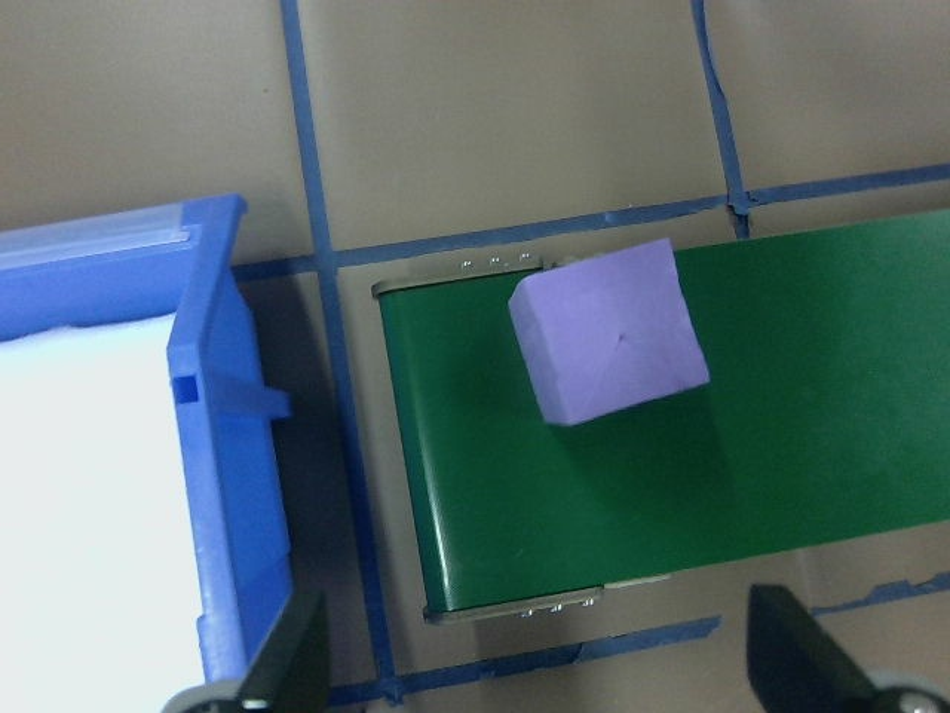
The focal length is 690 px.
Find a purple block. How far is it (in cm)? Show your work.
Pixel: (604, 333)
Edges: (524, 358), (687, 309)
Size in pixels = sqrt((687 - 524)^2 + (358 - 309)^2) = 170 px
Real size: about 7.2 cm
Depth = focal length * real size / size in pixels = 690 * 7.2 / 170 = 29.2 cm
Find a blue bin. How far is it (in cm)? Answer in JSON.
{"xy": [153, 260], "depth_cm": 32.4}
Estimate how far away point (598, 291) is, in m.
0.282
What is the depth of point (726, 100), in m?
0.409
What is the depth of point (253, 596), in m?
0.275
